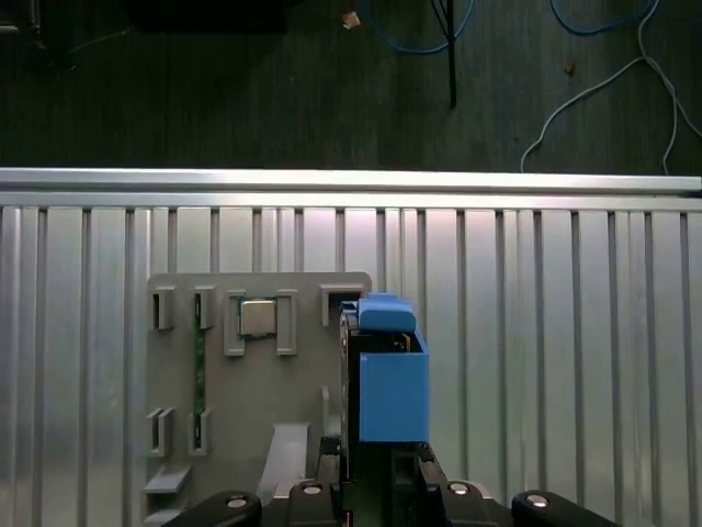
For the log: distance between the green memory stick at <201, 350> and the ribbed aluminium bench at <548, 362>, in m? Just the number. 0.334
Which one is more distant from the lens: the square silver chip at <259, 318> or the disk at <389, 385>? square silver chip
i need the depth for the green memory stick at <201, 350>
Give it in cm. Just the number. 38.7
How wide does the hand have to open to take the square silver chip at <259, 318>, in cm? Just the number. 3.1
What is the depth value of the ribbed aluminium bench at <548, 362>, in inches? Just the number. 16.8
